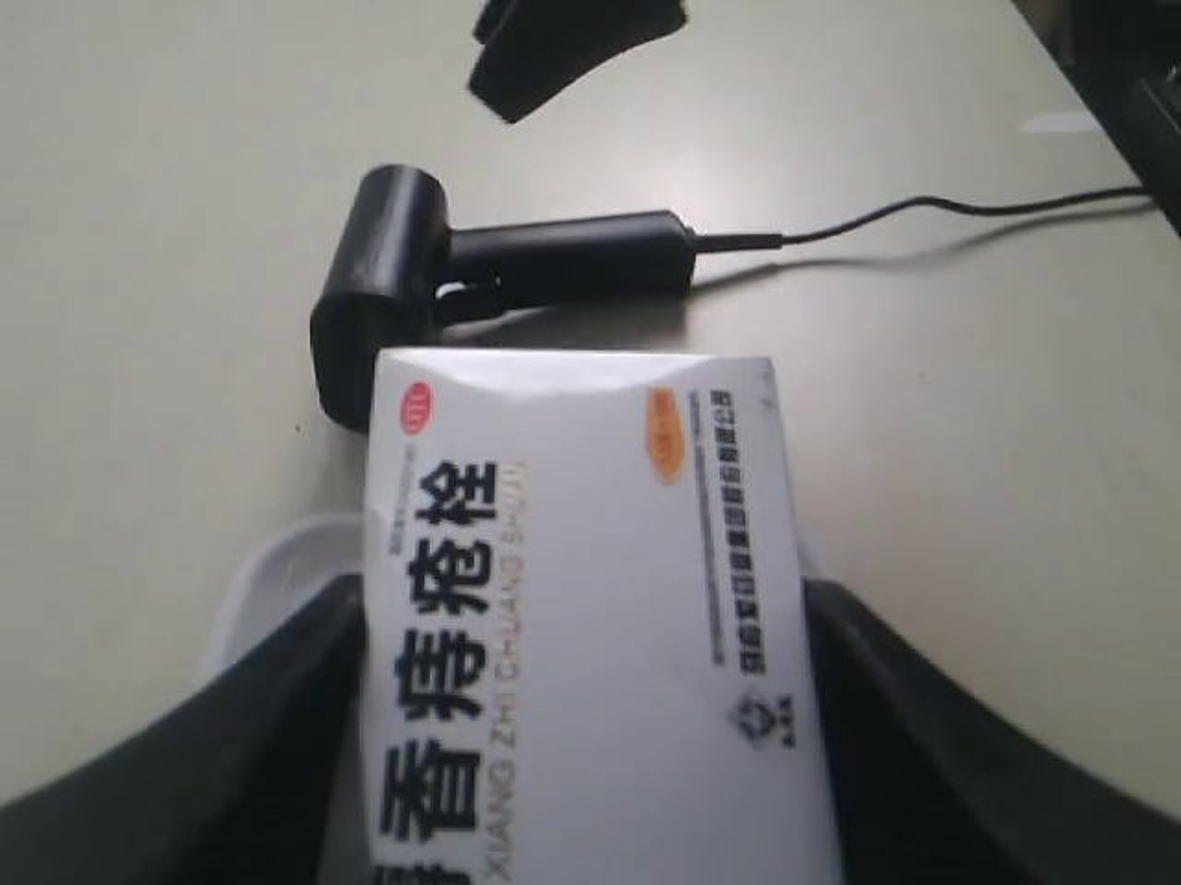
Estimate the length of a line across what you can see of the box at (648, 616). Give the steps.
Physical size ≈ 4.9 cm
Opposite edges: (366, 616), (803, 616)
Apparent size = 803 - 366 = 437 px
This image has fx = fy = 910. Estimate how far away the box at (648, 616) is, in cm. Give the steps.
Depth = focal length * physical size / apparent size = 910 * 4.9 / 437 = 10.2 cm
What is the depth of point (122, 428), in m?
0.355
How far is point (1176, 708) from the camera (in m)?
0.265
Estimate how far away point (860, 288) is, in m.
0.401
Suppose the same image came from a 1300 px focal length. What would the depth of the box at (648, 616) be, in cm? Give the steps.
Depth = focal length * physical size / apparent size = 1300 * 4.9 / 437 = 14.6 cm
